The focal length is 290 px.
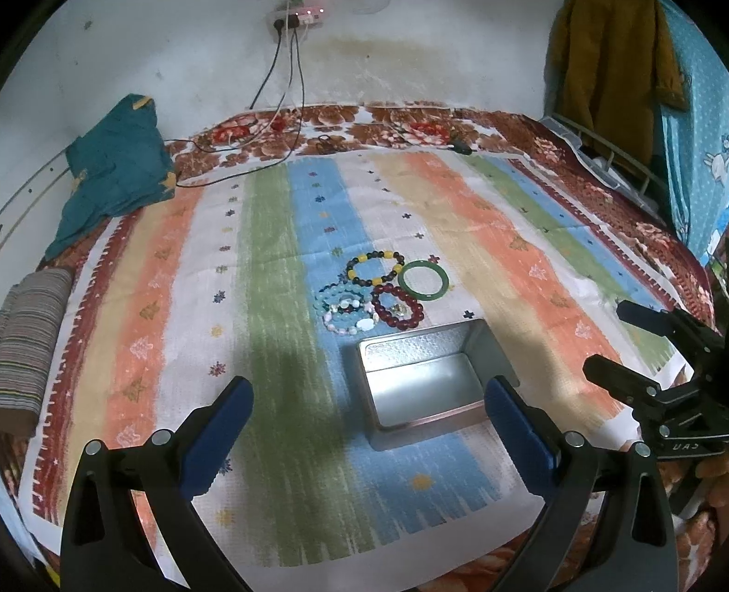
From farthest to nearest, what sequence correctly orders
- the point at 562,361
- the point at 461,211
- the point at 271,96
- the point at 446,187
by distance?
the point at 271,96
the point at 446,187
the point at 461,211
the point at 562,361

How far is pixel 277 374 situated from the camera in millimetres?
300

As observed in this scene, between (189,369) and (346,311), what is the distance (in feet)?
0.71

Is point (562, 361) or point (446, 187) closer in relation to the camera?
point (562, 361)

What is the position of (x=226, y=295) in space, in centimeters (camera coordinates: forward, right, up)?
(37.5, -19.8, 0.1)

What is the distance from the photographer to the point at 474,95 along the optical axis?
0.93 m

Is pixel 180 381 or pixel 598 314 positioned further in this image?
pixel 598 314

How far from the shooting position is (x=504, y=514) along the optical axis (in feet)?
0.61

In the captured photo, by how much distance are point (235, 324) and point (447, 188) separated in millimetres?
534

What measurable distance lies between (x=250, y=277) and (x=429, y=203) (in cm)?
37.8

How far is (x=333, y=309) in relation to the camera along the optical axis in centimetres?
36.6

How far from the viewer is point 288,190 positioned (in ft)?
1.90

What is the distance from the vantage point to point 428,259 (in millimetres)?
439

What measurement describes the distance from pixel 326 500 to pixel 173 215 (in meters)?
0.62

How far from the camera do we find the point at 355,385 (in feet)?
0.98

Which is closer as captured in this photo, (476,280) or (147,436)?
(147,436)

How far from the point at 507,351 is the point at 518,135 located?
3.376 feet

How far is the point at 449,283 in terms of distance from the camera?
1.329 feet

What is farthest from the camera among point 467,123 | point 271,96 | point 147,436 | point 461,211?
point 467,123

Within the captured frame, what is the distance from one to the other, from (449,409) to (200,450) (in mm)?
267

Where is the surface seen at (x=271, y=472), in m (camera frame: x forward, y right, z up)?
(0.223, -0.090, -0.167)

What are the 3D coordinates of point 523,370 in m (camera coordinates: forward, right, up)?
(0.304, 0.196, -0.092)

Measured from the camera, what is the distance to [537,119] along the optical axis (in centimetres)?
103.8
